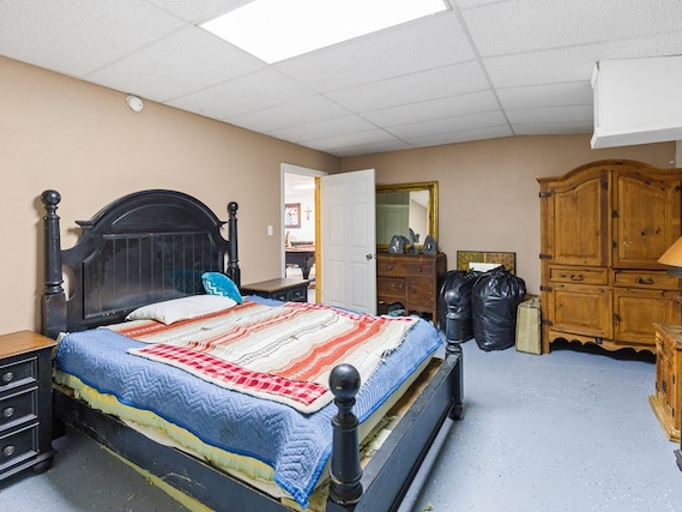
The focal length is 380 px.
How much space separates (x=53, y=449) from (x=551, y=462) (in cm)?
273

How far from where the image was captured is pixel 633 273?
3.45m

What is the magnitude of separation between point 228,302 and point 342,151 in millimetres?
2926

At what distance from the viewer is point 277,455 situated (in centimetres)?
132

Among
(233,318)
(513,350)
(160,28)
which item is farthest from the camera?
(513,350)

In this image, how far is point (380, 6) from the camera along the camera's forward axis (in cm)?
184

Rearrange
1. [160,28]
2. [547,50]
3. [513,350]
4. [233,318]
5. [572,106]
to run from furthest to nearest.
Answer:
1. [513,350]
2. [572,106]
3. [233,318]
4. [547,50]
5. [160,28]

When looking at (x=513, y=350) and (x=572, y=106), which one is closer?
(x=572, y=106)

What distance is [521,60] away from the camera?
240cm

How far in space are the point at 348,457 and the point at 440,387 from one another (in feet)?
3.61

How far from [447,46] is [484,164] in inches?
107

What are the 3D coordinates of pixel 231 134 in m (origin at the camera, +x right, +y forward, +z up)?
(-1.09, 3.81, 1.21)

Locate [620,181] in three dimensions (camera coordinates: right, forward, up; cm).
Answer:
(246, 346, 65)

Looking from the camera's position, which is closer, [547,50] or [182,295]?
[547,50]

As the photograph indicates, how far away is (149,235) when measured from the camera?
298 centimetres

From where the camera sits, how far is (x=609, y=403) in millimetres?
2780

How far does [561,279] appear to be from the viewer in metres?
3.76

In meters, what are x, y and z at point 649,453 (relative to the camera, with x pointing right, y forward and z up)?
(1.71, 2.18, -1.10)

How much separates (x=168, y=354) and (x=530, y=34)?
8.31 feet

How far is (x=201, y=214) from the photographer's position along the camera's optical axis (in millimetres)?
3410

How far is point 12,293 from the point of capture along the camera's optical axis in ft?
7.59

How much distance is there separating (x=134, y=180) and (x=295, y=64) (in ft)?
5.14

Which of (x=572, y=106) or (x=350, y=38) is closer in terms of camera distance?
(x=350, y=38)
